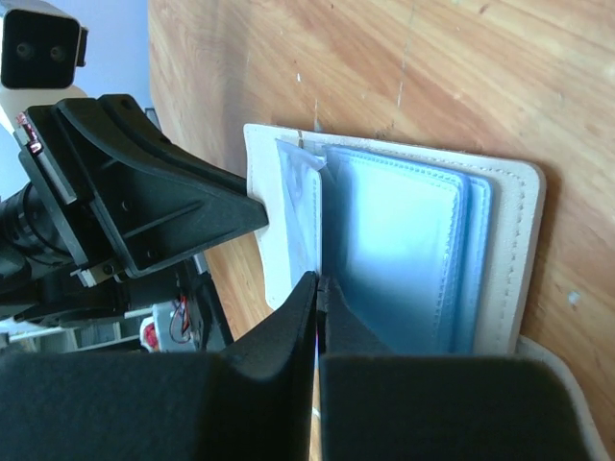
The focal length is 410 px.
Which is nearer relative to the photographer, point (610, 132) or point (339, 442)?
point (339, 442)

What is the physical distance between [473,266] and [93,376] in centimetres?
8.9

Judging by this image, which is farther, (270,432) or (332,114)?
(332,114)

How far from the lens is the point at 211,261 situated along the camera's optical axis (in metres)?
0.387

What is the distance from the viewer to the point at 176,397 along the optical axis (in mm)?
32

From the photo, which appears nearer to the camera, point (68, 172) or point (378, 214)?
point (378, 214)

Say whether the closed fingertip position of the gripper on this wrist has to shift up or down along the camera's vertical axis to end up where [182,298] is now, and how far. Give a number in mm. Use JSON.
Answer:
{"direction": "down", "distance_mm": 56}

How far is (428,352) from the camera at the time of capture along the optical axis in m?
0.122

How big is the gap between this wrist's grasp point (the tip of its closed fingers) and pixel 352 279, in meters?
0.012

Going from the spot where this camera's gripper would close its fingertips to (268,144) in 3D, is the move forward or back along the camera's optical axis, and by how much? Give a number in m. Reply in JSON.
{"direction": "forward", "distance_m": 0.051}

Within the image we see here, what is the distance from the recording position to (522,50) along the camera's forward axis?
0.087 metres

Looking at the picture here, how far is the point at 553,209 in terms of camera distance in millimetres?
85

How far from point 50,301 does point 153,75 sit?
1.089 ft

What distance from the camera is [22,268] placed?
0.281 m

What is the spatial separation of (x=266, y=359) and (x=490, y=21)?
8.9cm

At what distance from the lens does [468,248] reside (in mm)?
101

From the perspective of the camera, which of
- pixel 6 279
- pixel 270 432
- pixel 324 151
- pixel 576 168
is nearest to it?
pixel 270 432

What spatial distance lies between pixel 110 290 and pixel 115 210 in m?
0.230

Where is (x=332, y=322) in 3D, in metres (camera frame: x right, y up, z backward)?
(0.006, -0.021, -0.095)

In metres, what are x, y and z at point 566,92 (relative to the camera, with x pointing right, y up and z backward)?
(0.052, 0.028, -0.079)

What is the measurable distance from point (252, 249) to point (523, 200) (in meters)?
0.205

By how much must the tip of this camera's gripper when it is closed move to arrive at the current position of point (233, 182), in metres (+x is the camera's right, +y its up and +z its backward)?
(-0.046, 0.045, -0.082)

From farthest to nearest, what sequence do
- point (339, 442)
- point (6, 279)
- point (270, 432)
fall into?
1. point (6, 279)
2. point (270, 432)
3. point (339, 442)

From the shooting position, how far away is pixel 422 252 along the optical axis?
11.6cm

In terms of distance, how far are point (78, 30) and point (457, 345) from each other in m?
0.264

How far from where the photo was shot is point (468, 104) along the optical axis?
10.2 centimetres

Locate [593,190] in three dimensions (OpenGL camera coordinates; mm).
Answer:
(56, 8, -77)
